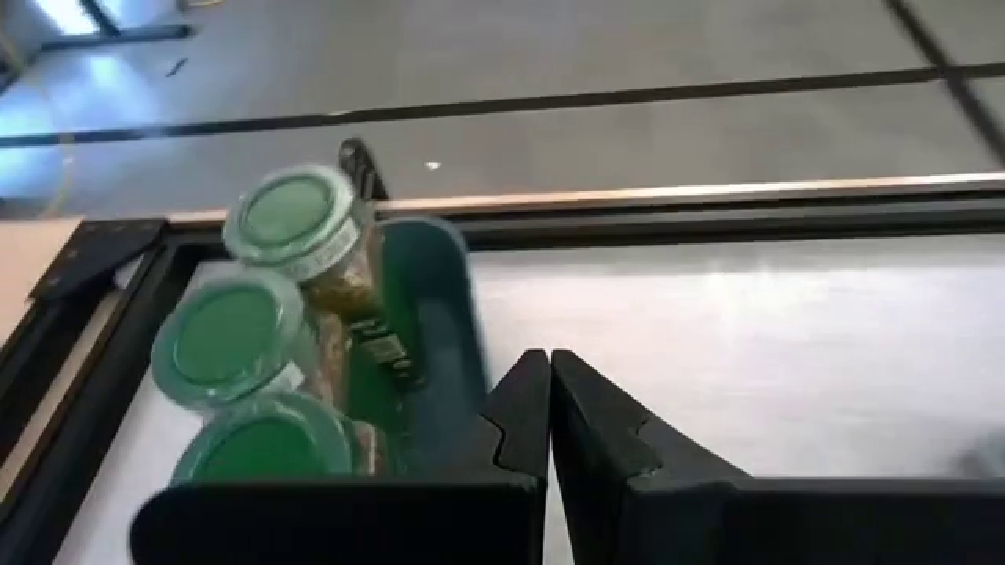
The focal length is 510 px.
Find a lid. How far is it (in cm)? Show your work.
Position in the image: (277, 437)
Endpoints: (194, 439), (352, 434)
Size in the image = √((352 − 194)² + (439 − 434)²) = 158 px
Actual size ≈ 3.9 cm
Distance = focal length × actual size ÷ size in the image = 510 × 3.9 ÷ 158 = 12.6 cm
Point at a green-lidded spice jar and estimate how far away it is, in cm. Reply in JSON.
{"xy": [302, 229], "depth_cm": 16.5}
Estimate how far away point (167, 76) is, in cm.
228.7
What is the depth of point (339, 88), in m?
2.045
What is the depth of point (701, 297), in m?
0.257
